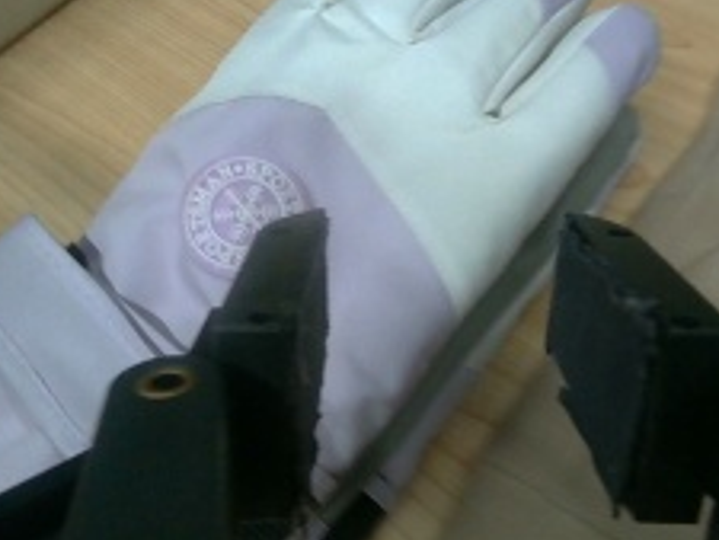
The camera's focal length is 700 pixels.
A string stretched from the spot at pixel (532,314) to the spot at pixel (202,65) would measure 0.175 m.
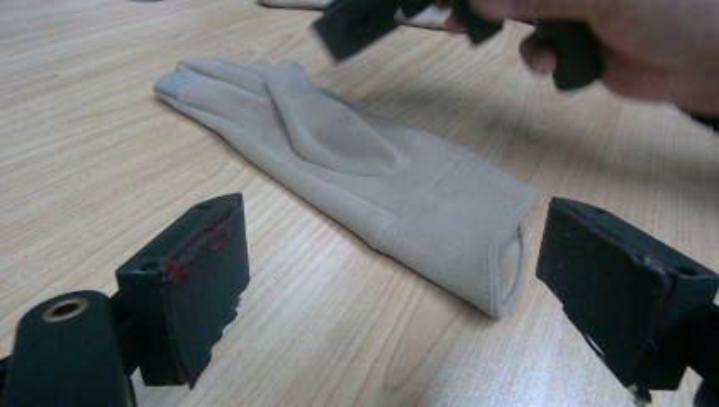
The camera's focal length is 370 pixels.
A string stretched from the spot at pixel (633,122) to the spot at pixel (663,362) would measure 0.274 m.
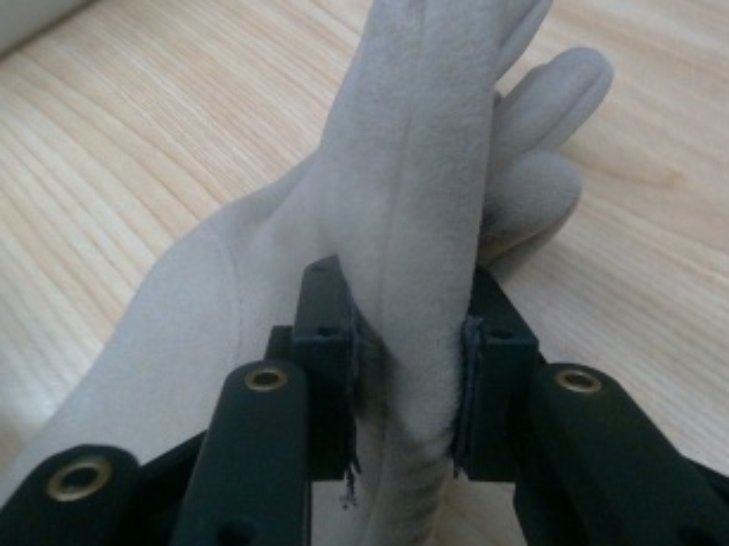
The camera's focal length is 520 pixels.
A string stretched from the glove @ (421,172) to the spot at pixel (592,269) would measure 0.083 m.
